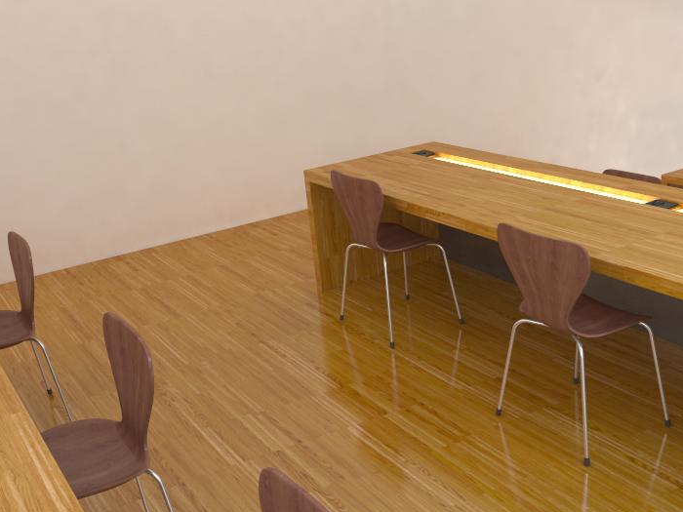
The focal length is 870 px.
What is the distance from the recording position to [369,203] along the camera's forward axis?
11.3 ft

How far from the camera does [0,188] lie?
15.7ft

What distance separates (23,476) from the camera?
66.7 inches

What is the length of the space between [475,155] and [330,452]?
1782 mm

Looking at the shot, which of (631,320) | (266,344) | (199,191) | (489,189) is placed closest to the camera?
(631,320)

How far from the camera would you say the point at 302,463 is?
9.08 ft

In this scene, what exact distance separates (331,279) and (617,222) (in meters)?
1.71

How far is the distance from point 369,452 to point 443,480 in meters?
0.29

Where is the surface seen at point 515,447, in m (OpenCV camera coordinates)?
(0.56, 0.61, 2.74)

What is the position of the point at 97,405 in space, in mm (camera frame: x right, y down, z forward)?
(-942, 575, 3311)

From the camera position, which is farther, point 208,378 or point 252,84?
point 252,84

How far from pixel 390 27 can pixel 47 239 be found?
103 inches

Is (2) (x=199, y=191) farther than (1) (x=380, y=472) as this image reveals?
Yes

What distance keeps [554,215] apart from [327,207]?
1401mm

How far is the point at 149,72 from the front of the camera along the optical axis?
5.06 metres

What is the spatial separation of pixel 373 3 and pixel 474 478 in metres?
3.89

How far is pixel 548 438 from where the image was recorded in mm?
2768

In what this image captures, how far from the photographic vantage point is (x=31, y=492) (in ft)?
5.37

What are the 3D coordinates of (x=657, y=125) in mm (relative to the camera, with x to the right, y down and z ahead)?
(2662, -1100, 7354)

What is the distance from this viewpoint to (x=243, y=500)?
8.52 feet

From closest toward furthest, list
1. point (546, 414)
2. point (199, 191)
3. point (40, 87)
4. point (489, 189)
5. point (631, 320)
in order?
point (631, 320) → point (546, 414) → point (489, 189) → point (40, 87) → point (199, 191)

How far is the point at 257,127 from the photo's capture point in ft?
18.0

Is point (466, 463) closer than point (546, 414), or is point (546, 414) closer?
point (466, 463)
